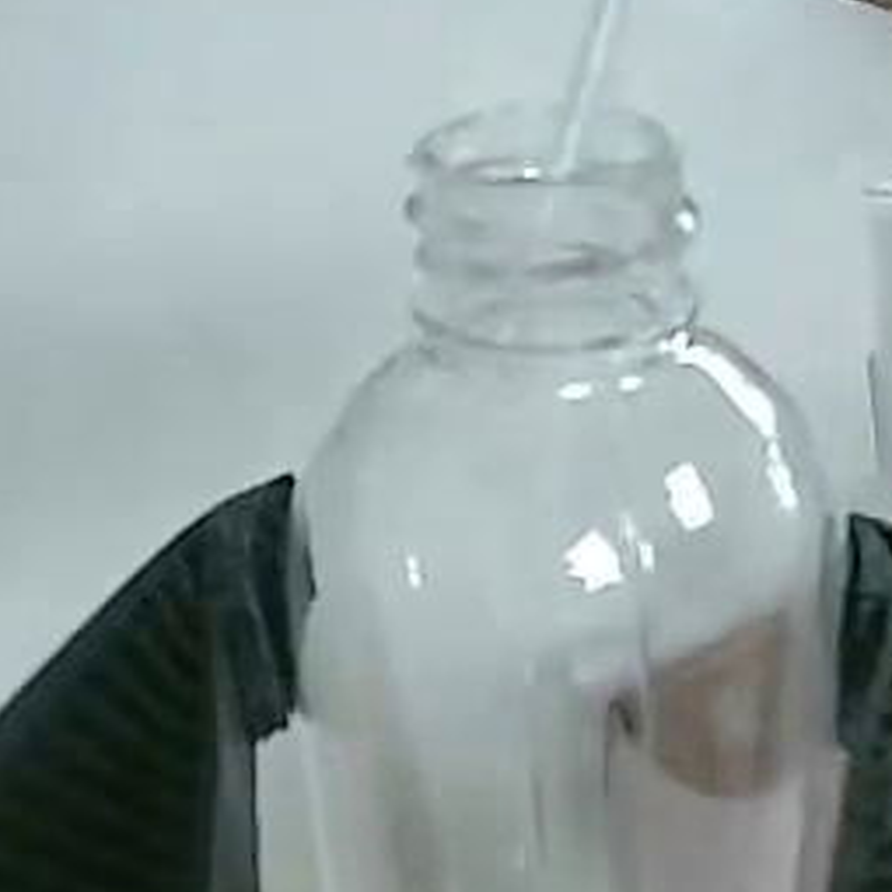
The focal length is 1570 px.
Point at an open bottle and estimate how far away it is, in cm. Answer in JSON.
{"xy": [554, 540], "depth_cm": 12.1}
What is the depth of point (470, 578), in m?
0.12
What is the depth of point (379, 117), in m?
0.58
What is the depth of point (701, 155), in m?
0.57
